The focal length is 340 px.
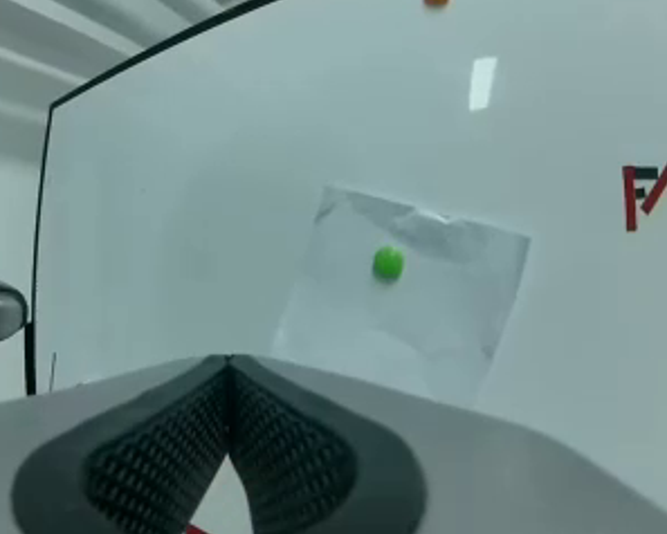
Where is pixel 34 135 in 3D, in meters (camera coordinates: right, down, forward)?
(-0.868, -0.356, 0.687)

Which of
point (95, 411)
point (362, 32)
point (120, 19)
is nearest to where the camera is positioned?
point (95, 411)

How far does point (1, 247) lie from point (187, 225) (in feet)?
2.37

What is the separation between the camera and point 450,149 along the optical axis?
333 mm

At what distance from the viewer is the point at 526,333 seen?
322 millimetres

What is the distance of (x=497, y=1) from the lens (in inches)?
11.80

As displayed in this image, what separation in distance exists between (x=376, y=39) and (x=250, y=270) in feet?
1.03

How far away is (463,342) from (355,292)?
115 millimetres

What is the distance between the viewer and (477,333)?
33.6 cm

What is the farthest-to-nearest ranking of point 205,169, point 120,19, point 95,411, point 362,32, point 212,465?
1. point 120,19
2. point 205,169
3. point 362,32
4. point 212,465
5. point 95,411

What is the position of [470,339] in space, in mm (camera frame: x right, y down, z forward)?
(131, 71, 339)

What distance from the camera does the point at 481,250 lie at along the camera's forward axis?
0.33m

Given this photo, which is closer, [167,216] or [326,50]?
[326,50]

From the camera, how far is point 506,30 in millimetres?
302

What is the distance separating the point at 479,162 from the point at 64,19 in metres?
1.13

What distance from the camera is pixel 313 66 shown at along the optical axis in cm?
37.0

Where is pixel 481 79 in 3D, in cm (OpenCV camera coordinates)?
(16.1, -17.9, 31.6)

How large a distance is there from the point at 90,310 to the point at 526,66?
73.1 centimetres

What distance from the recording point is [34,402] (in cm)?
5.6

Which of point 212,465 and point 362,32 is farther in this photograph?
point 362,32

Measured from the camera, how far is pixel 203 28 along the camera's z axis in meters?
0.42

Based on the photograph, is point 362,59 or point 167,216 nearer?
point 362,59

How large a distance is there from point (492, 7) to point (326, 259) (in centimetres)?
33.0
